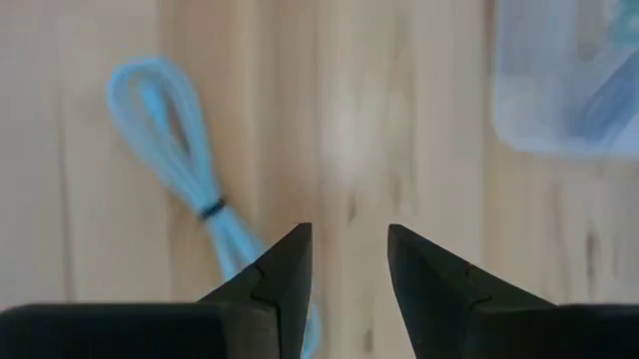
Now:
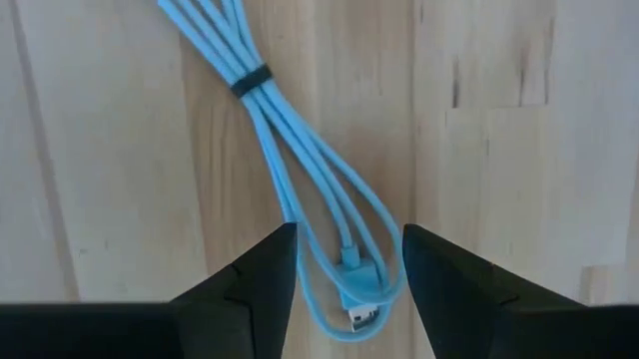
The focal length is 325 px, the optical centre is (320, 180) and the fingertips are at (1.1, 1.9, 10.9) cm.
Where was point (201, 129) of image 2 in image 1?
[176, 243]
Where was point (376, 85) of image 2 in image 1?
[297, 211]
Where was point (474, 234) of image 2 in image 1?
[370, 320]
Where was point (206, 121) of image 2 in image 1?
[180, 237]
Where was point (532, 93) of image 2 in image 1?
[406, 206]
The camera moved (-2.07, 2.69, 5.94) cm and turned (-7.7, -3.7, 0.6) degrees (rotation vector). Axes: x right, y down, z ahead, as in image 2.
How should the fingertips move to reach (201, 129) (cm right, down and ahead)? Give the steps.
Same point in image 1: (176, 243)
Lens distortion: small
Corrected for the turn = (176, 243) rotated by (7.7, 3.7, -0.6) degrees = (203, 199)
Disparity in y = 199 − 129 = 70 px
Pixels from centre = 199 − 180 = 19 px
Depth = (focal length × move down − pixels from centre × move ahead) / disparity = (325 × 2.69 − 19 × 5.94) / 70 = (874.25 − 112.86) / 70 = 761.39 / 70 = 10.9 cm
Right of the camera = (x − centre x) × depth / focal length = (201 − 320) × 10.9 / 325 = -4.0 cm
Down from the camera = (y − centre y) × depth / focal length = (129 − 180) × 10.9 / 325 = -1.7 cm
Offset = (right, down, depth) − fingertips = (-4.0, -1.7, 10.9) − (1.1, 1.9, 10.9) = (-5.1, -3.6, 0.0) cm
Between the fingers? no
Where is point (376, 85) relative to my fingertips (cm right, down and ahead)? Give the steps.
Same point in image 1: (297, 211)
Lens distortion: small
Corrected for the turn = (297, 211) rotated by (7.7, 3.7, -0.6) degrees = (318, 167)
Disparity in y = 167 − 85 = 82 px
Pixels from centre = 167 − 180 = -13 px
Depth = (focal length × move down − pixels from centre × move ahead) / disparity = (325 × 2.69 − (-13) × 5.94) / 82 = (874.25 − (-77.22)) / 82 = 951.47 / 82 = 11.6 cm
Right of the camera = (x − centre x) × depth / focal length = (376 − 320) × 11.6 / 325 = 2.0 cm
Down from the camera = (y − centre y) × depth / focal length = (85 − 180) × 11.6 / 325 = -3.4 cm
Offset = (right, down, depth) − fingertips = (2.0, -3.4, 11.6) − (1.1, 1.9, 10.9) = (0.9, -5.3, 0.7) cm
Between the fingers? no
